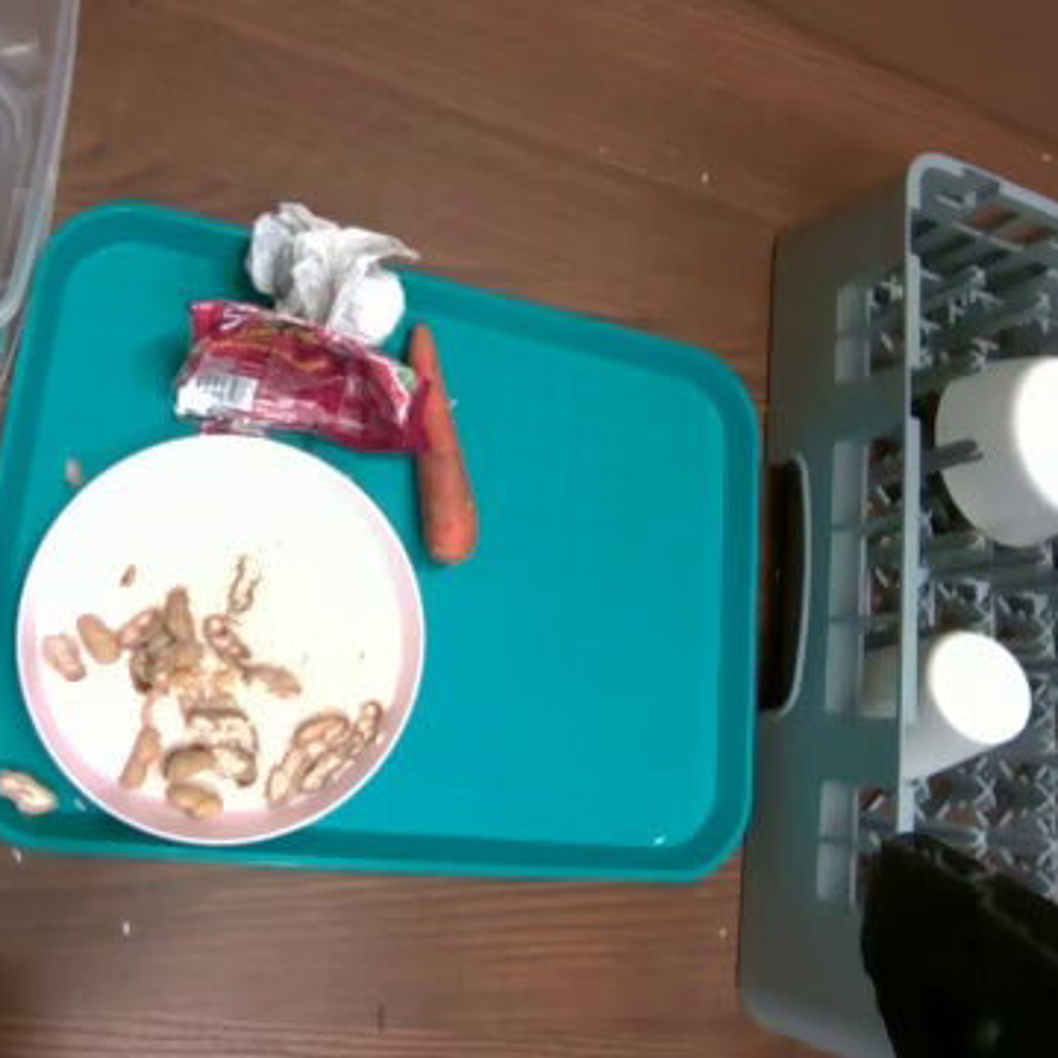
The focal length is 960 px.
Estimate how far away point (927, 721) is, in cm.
47.1
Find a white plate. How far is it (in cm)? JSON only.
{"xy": [207, 501], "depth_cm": 45.3}
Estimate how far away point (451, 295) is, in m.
0.518
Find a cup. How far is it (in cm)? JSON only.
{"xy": [1035, 409], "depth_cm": 54.6}
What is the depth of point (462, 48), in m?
0.566
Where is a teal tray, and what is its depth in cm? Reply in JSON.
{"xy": [565, 774], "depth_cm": 50.9}
